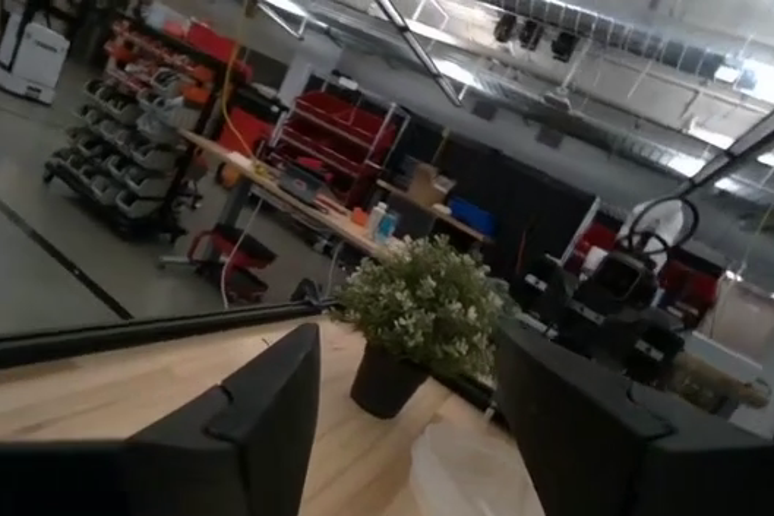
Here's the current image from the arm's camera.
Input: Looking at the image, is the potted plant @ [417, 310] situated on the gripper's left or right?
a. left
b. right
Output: b
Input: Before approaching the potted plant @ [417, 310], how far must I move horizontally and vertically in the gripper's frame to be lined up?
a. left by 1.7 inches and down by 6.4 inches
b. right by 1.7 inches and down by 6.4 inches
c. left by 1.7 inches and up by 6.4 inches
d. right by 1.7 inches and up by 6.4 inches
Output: b
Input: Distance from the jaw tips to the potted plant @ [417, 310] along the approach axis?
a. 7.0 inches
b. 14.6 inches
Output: b
